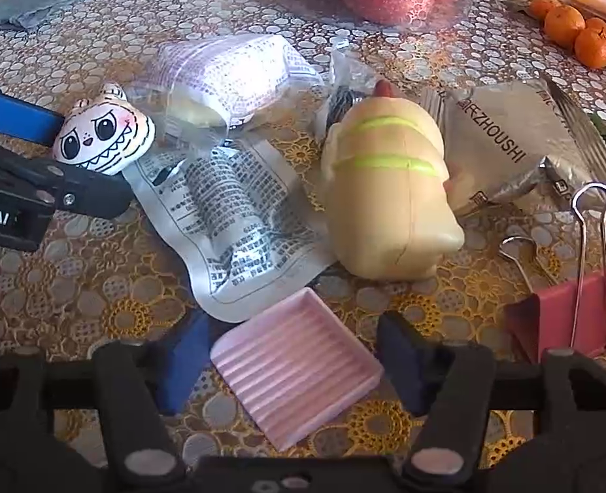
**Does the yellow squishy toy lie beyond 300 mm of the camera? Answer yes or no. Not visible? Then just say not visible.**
No

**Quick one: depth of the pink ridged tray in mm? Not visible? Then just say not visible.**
Somewhere near 151 mm.

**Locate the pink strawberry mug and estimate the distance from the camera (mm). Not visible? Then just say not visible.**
not visible

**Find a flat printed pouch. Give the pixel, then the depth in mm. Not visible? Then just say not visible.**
(235, 220), 187 mm

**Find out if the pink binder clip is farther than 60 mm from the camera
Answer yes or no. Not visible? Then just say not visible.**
Yes

